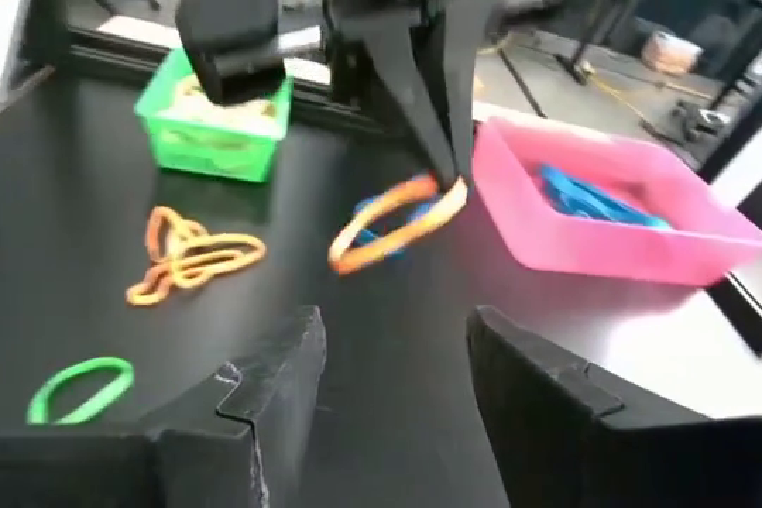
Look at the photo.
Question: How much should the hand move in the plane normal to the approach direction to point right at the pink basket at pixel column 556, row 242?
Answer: Right by 15.8 cm, down by 7.5 cm

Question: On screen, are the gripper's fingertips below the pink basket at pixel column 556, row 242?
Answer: Yes

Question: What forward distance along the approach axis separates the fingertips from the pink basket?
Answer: ~27.5 cm

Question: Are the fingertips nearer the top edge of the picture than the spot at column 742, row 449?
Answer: Yes

